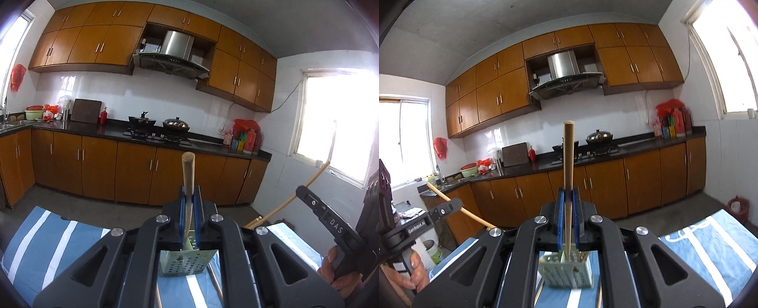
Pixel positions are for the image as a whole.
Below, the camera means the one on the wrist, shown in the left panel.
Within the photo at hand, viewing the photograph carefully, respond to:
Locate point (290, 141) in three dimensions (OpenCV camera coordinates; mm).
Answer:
(1328, -180, 1576)

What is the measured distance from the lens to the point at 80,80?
1.361 metres

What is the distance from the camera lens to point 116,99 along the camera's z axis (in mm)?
1612

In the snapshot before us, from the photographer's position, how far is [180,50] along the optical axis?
138.2 centimetres

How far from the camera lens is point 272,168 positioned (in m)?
1.819

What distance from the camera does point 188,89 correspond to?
73.23 inches

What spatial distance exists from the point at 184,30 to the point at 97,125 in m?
1.552

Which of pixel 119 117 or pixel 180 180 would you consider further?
pixel 119 117

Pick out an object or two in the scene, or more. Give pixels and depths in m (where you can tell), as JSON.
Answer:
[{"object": "green perforated utensil holder", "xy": [182, 263], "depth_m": 0.285}, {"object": "counter", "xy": [106, 132], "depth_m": 1.292}, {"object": "wooden chopstick", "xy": [187, 175]}, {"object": "window", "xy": [341, 123]}]

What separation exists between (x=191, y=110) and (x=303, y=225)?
2103 mm

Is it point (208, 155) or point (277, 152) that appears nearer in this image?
point (208, 155)

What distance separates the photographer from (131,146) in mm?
1295

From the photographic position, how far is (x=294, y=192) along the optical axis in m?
1.405

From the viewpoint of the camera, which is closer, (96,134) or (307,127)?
(96,134)

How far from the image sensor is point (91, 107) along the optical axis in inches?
58.43

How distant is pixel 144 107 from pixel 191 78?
2.477ft

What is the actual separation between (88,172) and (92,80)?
1.213m

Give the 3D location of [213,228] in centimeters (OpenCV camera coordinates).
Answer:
(1.3, 4.0, 7.2)
